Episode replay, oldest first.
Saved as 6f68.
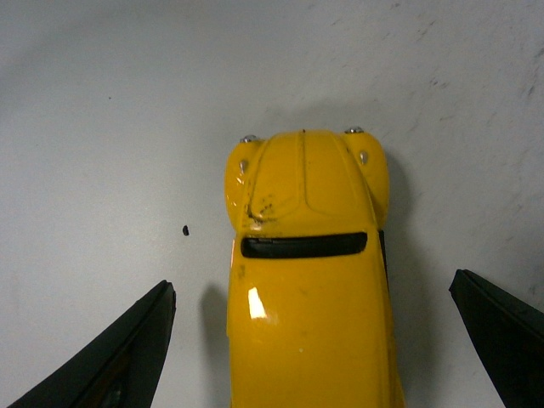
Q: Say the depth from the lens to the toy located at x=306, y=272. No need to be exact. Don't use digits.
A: Three inches
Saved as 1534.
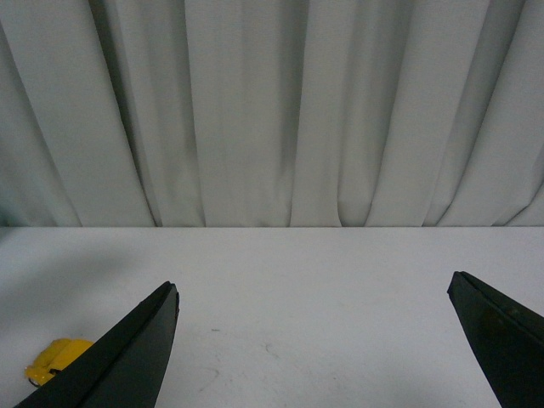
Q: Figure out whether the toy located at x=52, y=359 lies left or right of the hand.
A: Left
